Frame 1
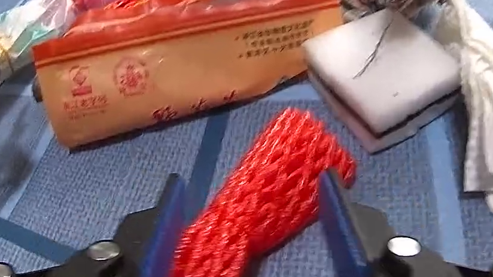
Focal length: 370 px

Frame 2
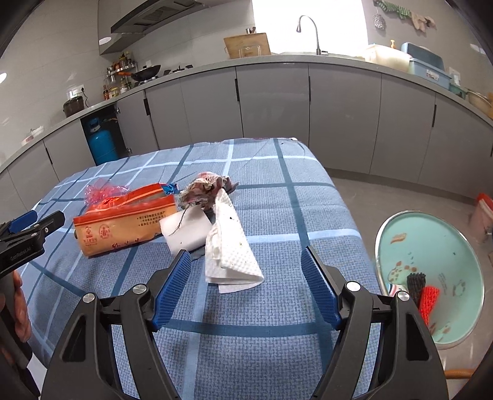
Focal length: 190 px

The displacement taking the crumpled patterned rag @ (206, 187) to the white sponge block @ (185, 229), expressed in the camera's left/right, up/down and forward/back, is 22 mm left, 45 mm down and 11 mm back.
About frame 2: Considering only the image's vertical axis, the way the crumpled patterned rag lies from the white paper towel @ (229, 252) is up.
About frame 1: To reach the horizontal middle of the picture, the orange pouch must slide right.
